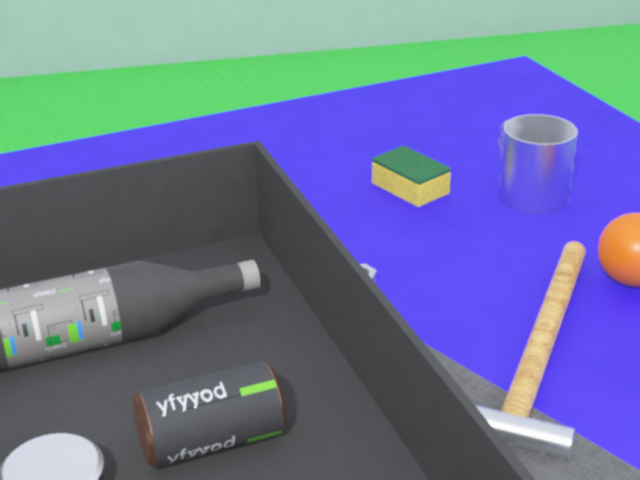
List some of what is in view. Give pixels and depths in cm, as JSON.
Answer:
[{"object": "hammer", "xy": [535, 367], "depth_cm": 99.8}, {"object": "can", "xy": [209, 413], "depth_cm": 89.7}]

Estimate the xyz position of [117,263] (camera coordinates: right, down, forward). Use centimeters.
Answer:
(-23.0, 2.7, 120.9)

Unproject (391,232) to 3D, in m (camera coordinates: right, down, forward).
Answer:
(0.085, -0.009, 1.267)

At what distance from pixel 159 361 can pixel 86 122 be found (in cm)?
255.1

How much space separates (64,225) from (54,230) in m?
0.01

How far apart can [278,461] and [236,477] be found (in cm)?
4.0

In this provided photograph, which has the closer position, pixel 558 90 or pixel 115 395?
pixel 115 395

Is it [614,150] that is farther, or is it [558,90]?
[558,90]

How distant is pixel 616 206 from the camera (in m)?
1.31

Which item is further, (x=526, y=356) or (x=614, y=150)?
(x=614, y=150)

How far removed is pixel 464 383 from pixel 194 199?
384 mm

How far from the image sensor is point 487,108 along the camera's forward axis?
1.57 metres

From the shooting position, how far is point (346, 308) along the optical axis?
3.331ft

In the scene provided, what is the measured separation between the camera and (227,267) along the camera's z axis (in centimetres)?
109.9

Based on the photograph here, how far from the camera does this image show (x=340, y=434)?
95.3 cm

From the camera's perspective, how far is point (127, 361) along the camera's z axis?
1051mm

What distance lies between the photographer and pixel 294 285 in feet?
3.82

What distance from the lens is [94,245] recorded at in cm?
118.8
